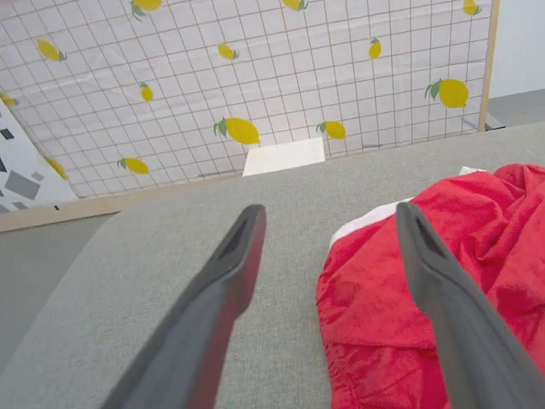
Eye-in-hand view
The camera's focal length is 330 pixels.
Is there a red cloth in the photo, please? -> Yes, there is a red cloth on the grey surface.
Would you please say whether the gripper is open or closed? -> It is open
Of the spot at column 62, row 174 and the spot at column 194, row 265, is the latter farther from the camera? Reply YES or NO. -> NO.
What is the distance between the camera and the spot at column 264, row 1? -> ~72.0 cm.
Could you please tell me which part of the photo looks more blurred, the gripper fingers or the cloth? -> The gripper fingers
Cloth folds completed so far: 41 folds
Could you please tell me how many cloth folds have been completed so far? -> So far, 41 folds have been completed.
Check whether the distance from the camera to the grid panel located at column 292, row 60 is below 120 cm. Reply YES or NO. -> YES.
